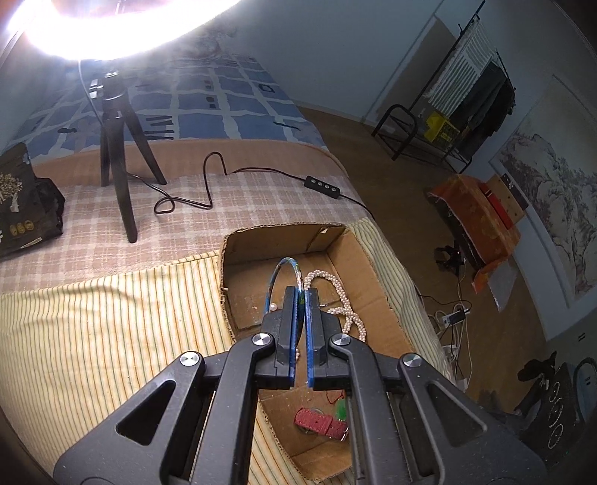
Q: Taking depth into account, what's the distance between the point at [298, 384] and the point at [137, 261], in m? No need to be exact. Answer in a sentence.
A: Between the point at [298, 384] and the point at [137, 261], the distance is 0.23 metres.
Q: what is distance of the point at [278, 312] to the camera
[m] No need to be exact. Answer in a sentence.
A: The distance between the lens and the point at [278, 312] is 0.10 metres.
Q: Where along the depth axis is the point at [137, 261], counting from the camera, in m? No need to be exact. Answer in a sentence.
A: The camera sees the point at [137, 261] at a depth of 0.23 metres.
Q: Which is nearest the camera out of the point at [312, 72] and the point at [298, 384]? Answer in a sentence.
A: Of the point at [312, 72] and the point at [298, 384], the lower depth value goes to the point at [298, 384].
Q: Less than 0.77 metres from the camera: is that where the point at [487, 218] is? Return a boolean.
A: False
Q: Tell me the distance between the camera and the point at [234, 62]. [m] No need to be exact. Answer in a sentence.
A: The scene depth at the point at [234, 62] is 0.88 metres.
